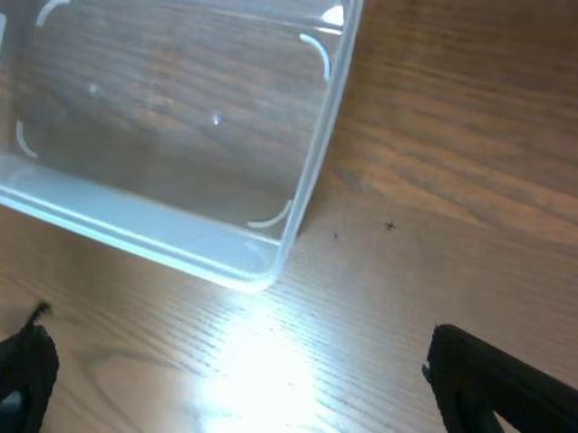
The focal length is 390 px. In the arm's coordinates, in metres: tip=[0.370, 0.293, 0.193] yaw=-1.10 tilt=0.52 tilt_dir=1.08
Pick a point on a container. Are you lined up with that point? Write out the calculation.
Container: at (125, 114)
Going straight down, the gripper lands at: (325, 260)
Error right in the image ≈ -0.168 m
Error up in the image ≈ 0.118 m
Image right, in the arm's axes = (cos(yaw), sin(yaw)) = (cos(-1.10), sin(-1.10)) = (0.454, -0.891)
Image up, in the arm's axes = (-sin(yaw), cos(yaw)) = (0.891, 0.454)
Move = error right × image right + error up × image up = -0.168 × (0.454, -0.891) + 0.118 × (0.891, 0.454) = (0.029, 0.203) m
New position = tip + move = (0.370, 0.293) + (0.029, 0.203) = (0.399, 0.496) m
Distance to move = √(0.029² + 0.203²) = 0.205 m
Lined up (within 0.02 m)? 0.205 ≥ 0.02, so no
